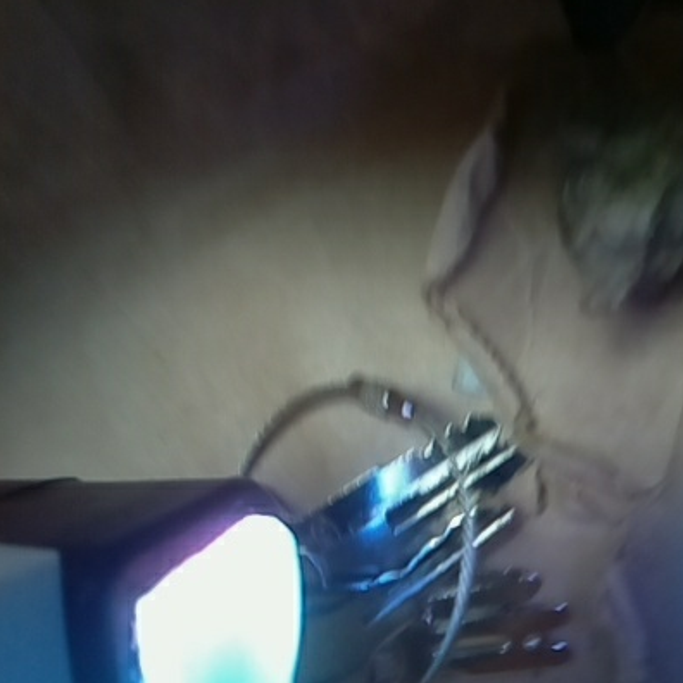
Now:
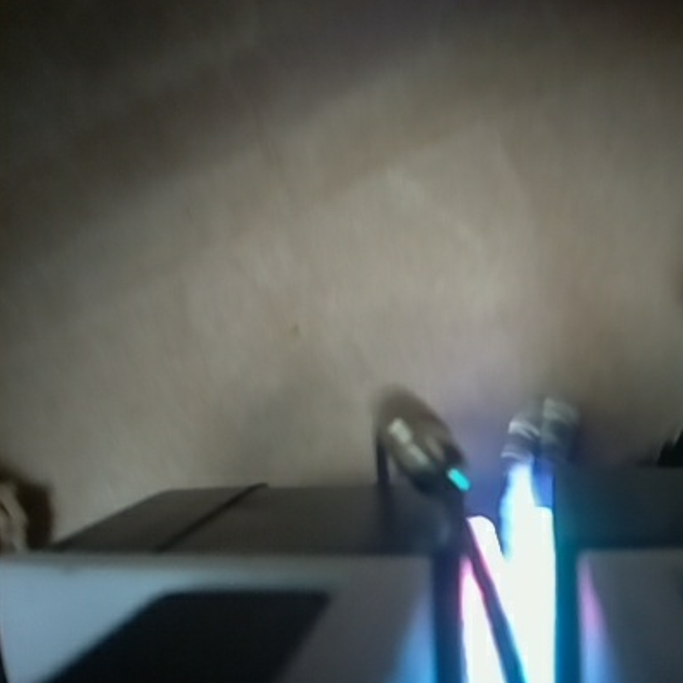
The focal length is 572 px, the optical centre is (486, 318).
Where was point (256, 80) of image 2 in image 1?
[134, 178]
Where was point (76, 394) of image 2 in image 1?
[10, 407]
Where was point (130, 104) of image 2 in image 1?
[48, 199]
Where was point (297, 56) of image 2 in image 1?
[163, 159]
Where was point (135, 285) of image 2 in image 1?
[52, 327]
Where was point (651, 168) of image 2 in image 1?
[422, 225]
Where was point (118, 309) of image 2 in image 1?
[40, 345]
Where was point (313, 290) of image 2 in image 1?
[174, 326]
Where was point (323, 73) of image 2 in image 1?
[182, 170]
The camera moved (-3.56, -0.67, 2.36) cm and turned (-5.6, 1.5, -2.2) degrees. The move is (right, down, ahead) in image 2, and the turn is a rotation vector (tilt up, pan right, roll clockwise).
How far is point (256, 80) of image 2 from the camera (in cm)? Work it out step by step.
Same point in image 1: (134, 178)
Lens distortion: too large to triangulate
Depth by eye ≈ 7.3 cm
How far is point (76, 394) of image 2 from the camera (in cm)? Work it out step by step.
Same point in image 1: (10, 407)
Lens distortion: too large to triangulate
Depth by eye ≈ 7.3 cm
